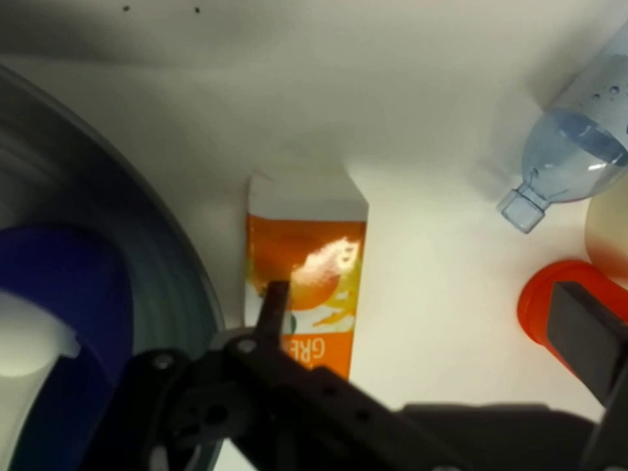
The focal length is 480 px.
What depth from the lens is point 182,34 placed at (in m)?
0.171

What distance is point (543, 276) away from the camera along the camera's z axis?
22.2 centimetres

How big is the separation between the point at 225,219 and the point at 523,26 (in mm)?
139

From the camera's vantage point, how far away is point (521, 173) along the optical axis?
20.5 centimetres

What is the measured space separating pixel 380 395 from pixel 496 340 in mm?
64

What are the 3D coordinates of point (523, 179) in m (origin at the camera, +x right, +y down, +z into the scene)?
(0.084, -0.022, 0.191)

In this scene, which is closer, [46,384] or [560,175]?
[46,384]

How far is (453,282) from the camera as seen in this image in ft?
0.728

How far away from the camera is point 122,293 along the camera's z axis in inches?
6.77

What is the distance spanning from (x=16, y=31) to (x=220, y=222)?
0.095 metres

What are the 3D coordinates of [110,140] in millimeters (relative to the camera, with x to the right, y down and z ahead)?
(-76, -35, 182)

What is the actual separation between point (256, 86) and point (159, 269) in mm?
78

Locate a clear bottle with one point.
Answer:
(611, 123)

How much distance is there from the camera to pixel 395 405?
9.63 inches

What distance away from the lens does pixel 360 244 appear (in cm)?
16.1

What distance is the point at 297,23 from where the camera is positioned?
17.4 cm

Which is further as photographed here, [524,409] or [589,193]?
[589,193]

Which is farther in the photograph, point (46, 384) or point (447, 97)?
point (447, 97)
